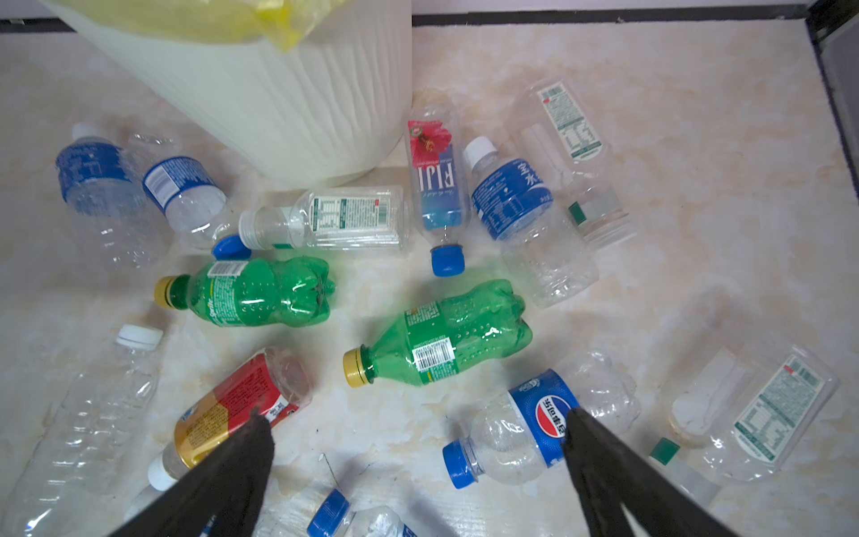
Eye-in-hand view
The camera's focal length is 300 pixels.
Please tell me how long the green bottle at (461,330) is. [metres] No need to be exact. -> roughly 0.16 m
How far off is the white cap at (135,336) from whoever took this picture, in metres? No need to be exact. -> roughly 0.29 m
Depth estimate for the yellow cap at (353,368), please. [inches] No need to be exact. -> roughly 10 in
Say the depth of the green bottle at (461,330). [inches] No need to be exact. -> roughly 10 in
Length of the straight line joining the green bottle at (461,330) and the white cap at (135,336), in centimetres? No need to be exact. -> roughly 31 cm
